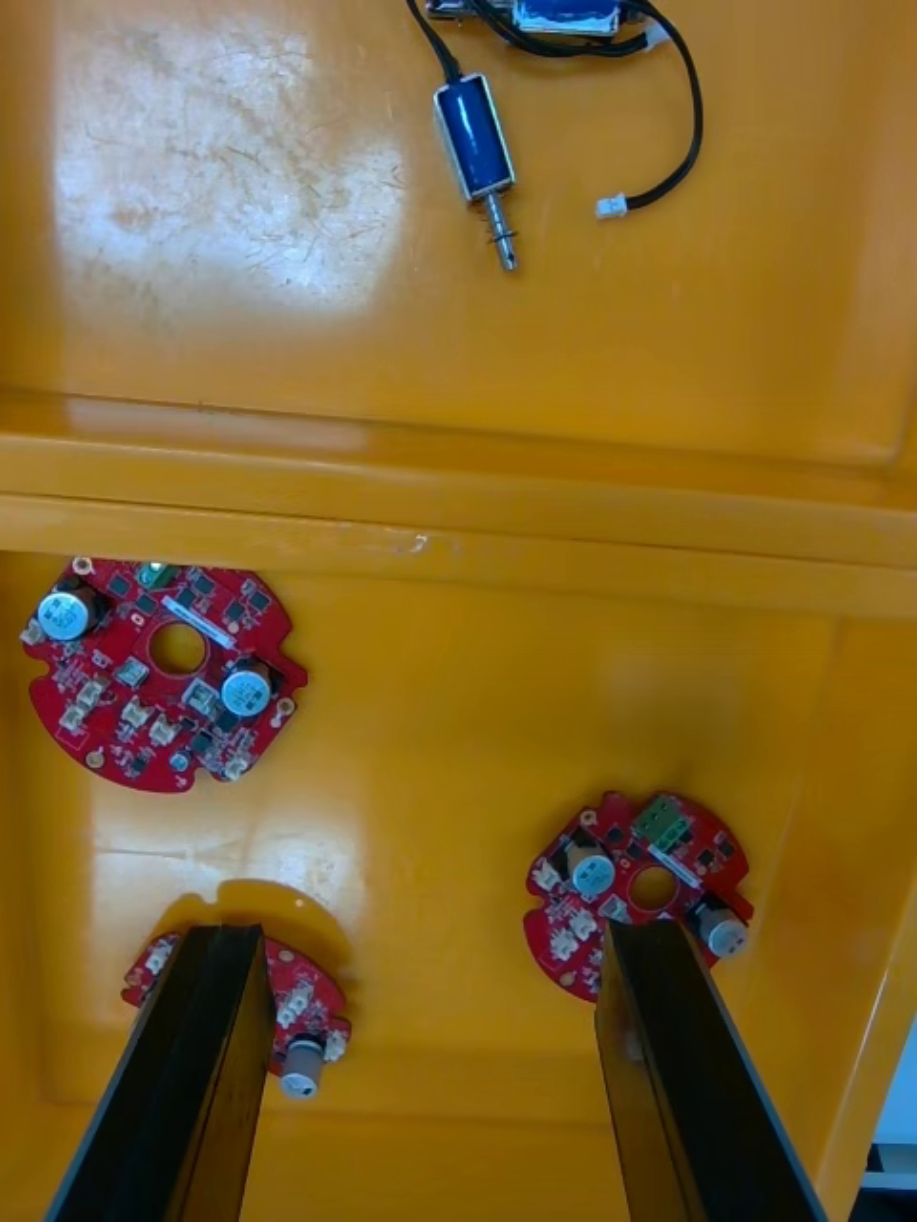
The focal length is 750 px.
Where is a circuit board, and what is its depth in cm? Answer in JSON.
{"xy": [610, 854], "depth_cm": 28.0}
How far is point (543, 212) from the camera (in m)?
0.229
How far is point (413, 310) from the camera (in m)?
0.237
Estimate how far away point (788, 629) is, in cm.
27.0
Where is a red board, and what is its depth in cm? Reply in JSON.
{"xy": [304, 999], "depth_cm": 29.7}
